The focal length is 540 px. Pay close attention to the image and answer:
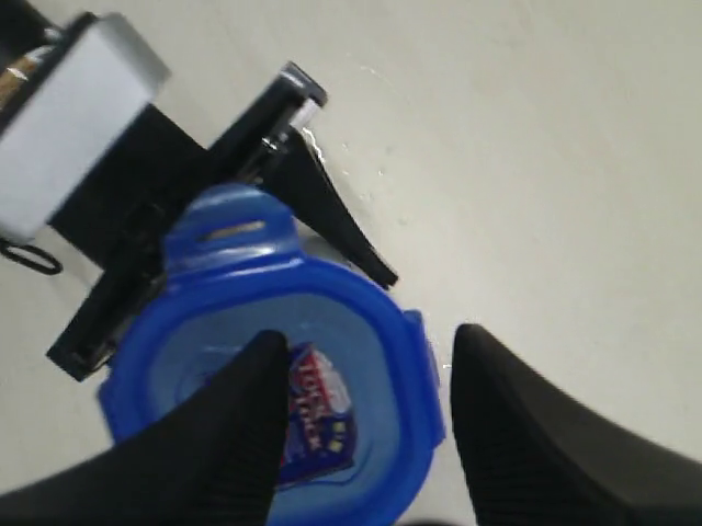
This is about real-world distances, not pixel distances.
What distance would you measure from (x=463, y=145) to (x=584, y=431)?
0.28 metres

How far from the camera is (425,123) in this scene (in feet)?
1.13

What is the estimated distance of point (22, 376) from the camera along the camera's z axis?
0.33 metres

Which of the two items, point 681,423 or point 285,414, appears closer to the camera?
point 285,414

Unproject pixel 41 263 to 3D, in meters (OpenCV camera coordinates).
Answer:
(-0.192, 0.014, 0.339)

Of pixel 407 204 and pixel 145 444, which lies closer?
pixel 145 444

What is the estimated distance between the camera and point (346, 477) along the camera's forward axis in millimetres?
154

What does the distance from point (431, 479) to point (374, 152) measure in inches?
7.70

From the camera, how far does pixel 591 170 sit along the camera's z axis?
33.3cm

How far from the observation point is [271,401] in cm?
10.0

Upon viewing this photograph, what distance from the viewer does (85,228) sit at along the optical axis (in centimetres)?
21.5

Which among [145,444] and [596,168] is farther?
[596,168]

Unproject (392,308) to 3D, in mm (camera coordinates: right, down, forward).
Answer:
(12, 19, 149)

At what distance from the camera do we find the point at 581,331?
0.32 meters

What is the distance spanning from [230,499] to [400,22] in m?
0.34

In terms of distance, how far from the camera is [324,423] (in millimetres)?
153

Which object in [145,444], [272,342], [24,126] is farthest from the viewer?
[24,126]

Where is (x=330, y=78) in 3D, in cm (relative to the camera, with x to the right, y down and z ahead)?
(-1.2, -10.6, 35.2)

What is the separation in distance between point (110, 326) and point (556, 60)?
0.30 meters

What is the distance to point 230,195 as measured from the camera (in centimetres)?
15.5

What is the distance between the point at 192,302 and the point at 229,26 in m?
0.27

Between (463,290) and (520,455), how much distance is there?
25.3 cm

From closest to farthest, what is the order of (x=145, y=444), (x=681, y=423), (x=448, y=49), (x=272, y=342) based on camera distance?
(x=145, y=444)
(x=272, y=342)
(x=681, y=423)
(x=448, y=49)
